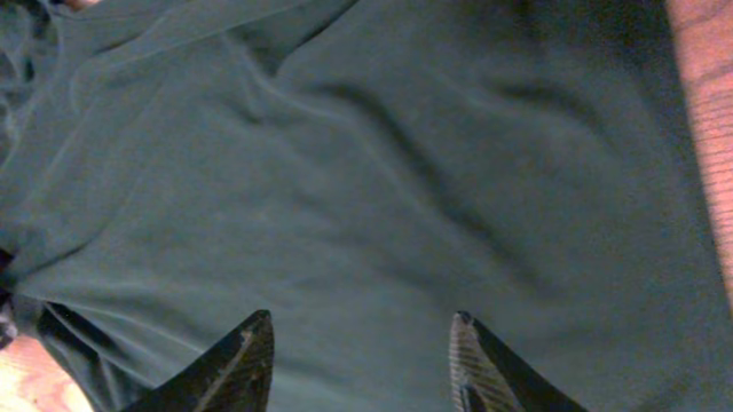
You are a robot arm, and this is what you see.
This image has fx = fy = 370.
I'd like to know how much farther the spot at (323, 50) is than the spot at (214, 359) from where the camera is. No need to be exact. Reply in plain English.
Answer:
It's 6 in deeper.
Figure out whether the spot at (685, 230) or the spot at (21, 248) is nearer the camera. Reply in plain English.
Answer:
It looks like the spot at (685, 230) is nearer.
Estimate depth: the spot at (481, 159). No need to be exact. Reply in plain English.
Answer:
The spot at (481, 159) sits about 8 in away.
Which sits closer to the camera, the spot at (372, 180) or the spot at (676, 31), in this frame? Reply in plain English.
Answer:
The spot at (676, 31).
